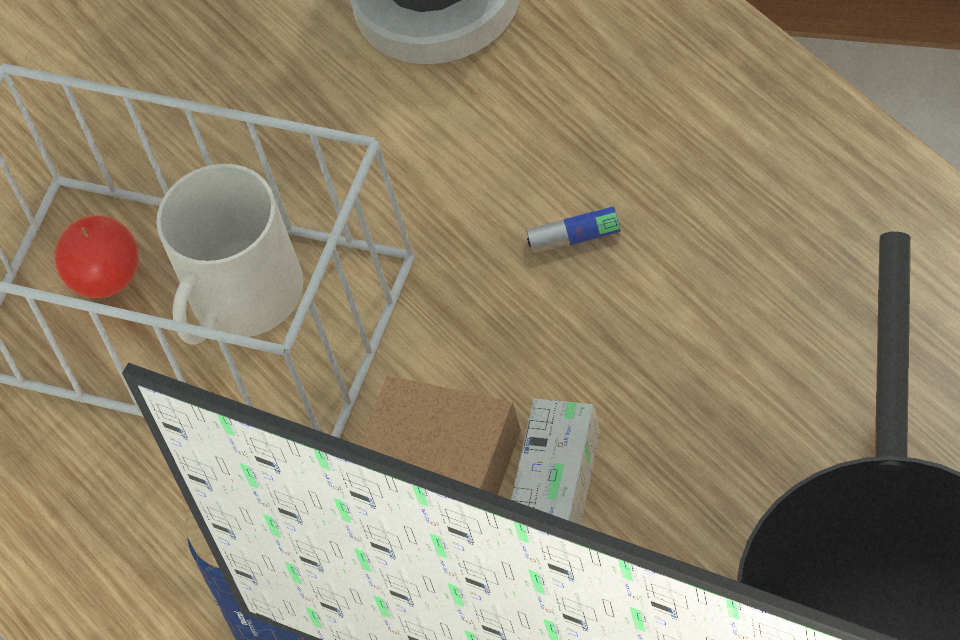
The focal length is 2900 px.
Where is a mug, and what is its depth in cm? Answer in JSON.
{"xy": [222, 229], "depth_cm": 227.2}
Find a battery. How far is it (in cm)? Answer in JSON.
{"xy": [573, 230], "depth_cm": 222.8}
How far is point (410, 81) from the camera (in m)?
2.35
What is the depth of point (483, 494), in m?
1.63
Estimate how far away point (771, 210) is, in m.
2.23
